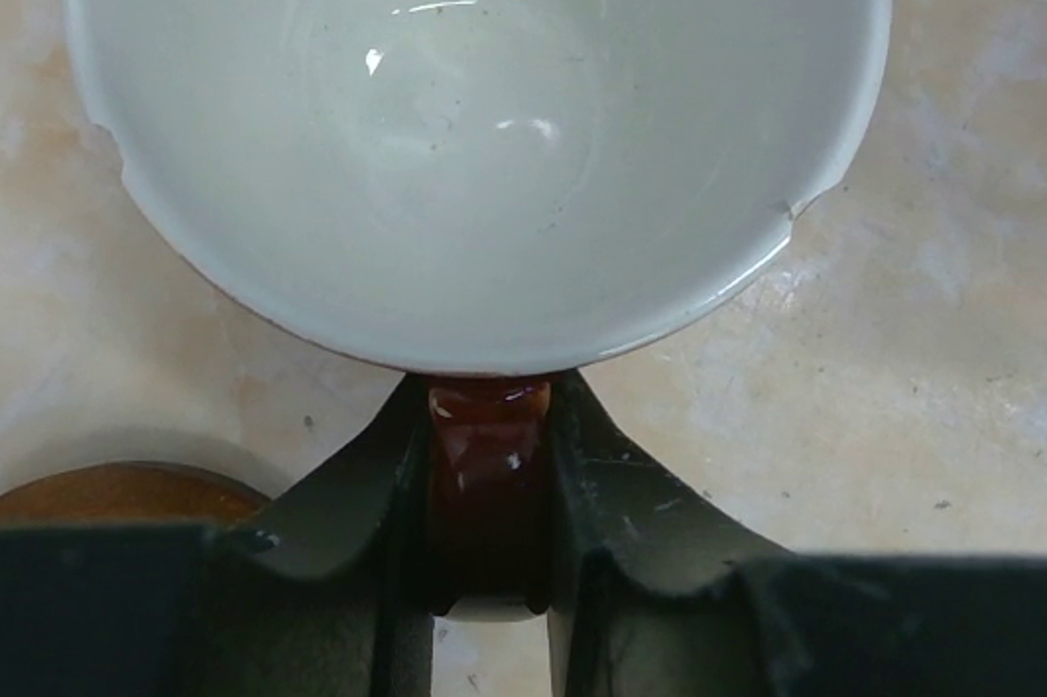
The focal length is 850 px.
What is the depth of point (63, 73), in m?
0.200
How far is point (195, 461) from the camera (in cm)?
18.9
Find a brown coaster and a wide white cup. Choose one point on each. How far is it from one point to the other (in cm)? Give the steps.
Brown coaster: pixel (117, 491), depth ≈ 18.0 cm
Wide white cup: pixel (477, 32), depth ≈ 16.8 cm
Offset in the image plane ≈ 12.1 cm
Depth offset = 18.0 − 16.8 = 1.2 cm
Straight-line distance = √(offset in the image plane² + depth offset²) = √(12.1² + 1.2²) = 12.2 cm
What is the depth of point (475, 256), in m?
0.162
